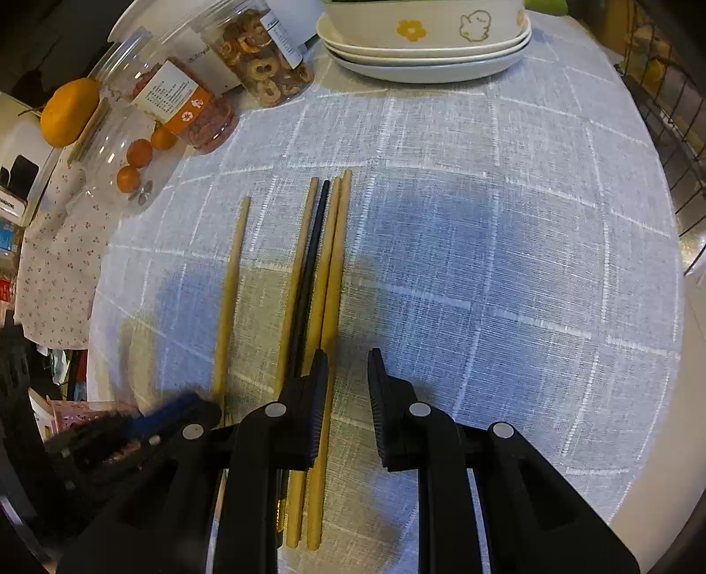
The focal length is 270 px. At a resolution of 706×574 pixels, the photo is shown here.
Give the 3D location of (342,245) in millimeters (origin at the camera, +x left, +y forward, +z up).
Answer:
(3, 146, 25)

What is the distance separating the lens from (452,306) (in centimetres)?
12.2

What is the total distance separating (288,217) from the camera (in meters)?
0.16

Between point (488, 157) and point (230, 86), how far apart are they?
0.26 metres

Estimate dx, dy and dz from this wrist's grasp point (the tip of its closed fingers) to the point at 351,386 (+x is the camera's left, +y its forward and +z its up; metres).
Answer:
(0.000, 0.003, -0.011)

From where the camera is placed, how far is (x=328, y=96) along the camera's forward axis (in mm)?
175

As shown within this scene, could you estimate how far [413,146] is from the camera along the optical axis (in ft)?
0.47

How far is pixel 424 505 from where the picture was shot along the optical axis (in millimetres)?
46

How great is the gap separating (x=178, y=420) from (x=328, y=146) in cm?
19.8

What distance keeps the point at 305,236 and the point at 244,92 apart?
0.700ft

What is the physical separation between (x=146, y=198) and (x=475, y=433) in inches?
14.60

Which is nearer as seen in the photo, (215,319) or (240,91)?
(215,319)

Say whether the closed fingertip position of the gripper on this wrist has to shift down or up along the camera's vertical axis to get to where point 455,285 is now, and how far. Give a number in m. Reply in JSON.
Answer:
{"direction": "up", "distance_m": 0.040}

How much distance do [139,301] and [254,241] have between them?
16.1 centimetres

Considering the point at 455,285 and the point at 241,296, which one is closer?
the point at 455,285

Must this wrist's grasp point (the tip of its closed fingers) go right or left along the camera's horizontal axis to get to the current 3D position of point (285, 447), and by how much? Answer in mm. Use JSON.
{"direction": "left", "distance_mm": 19}

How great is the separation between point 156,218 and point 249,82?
166 mm

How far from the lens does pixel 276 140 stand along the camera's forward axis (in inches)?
7.18

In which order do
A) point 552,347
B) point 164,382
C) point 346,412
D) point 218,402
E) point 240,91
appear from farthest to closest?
point 240,91, point 164,382, point 218,402, point 346,412, point 552,347

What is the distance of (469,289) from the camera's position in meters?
0.12

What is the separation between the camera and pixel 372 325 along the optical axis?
13.4cm

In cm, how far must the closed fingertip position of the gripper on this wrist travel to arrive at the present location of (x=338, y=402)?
2.2

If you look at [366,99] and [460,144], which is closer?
[460,144]

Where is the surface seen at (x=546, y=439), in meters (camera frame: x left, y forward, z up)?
(-0.098, 0.093, -0.073)

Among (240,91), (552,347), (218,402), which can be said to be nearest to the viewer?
(552,347)

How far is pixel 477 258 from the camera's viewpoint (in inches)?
4.79

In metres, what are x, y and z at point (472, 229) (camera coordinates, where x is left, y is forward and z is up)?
(-0.063, 0.124, 0.031)
